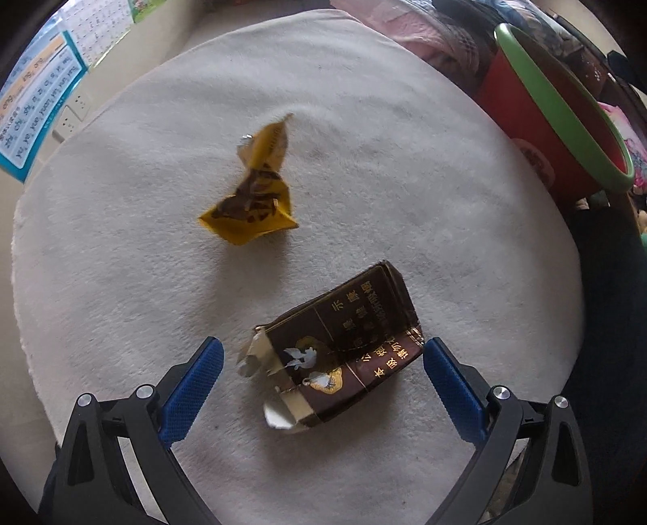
How far does the crumpled yellow wrapper near (254, 194) lie from the point of view of this shot? (in cm)
Answer: approximately 11.3 centimeters
The white cushion near (404, 181) is how far from the crushed brown cigarette pack near (344, 347)? (in cm)
Answer: approximately 11.5 centimeters
The crumpled yellow wrapper near (254, 194) to pixel (470, 299), how far? (in cm)
Answer: approximately 14.3 centimeters
Estimate the distance that separates pixel (279, 178) and pixel (468, 360). (in cm)
Answer: approximately 15.7 centimeters
Distance of the white cushion near (404, 181) from the lens? (in cm)
Answer: approximately 15.4 centimeters
What's the distance from my viewpoint to pixel (279, 178)? (in cm)
Answer: approximately 12.1 centimeters
Between pixel (200, 430) and pixel (428, 284), how far is it? (in cm)
Answer: approximately 16.0 centimeters
Tell me how far into the scene pixel (173, 179) sits, measured from the camera. (in cm)
Answer: approximately 13.8 centimeters
